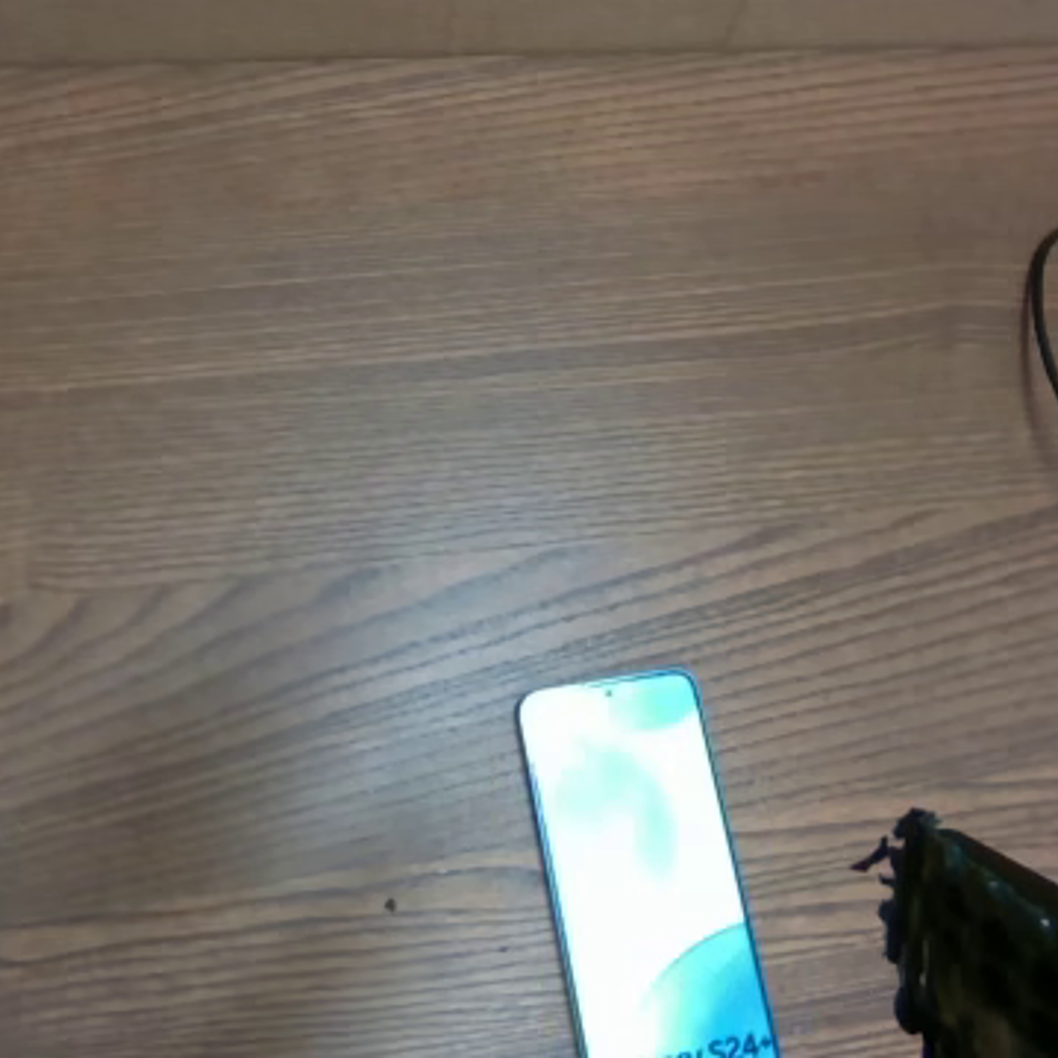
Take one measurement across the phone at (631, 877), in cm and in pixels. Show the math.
Real size ≈ 7.5 cm
Edge pixels: (550, 893), (735, 858)
Apparent size = √((735 − 550)² + (893 − 858)²) = 188 px
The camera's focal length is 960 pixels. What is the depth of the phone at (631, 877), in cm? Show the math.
Distance from the camera = focal length × real size / apparent size = 960 × 7.5 / 188 = 38.3 cm
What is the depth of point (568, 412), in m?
0.429
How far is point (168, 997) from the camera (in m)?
0.348
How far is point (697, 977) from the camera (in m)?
0.365
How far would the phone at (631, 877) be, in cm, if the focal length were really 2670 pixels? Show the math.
Distance from the camera = focal length × real size / apparent size = 2670 × 7.5 / 188 = 106.5 cm
